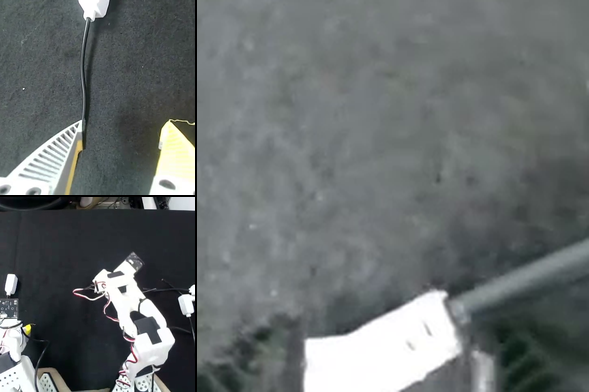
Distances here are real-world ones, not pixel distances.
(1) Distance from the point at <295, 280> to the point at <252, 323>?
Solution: ~1.0 centimeters
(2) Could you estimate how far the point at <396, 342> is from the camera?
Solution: ~11.1 centimeters
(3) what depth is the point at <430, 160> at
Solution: ~10.4 centimeters
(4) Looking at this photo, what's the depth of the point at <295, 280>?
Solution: ~11.6 centimeters
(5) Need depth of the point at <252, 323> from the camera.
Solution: ~11.9 centimeters
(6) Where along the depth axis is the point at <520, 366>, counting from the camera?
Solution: ~10.3 centimeters
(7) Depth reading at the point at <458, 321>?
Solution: ~10.8 centimeters
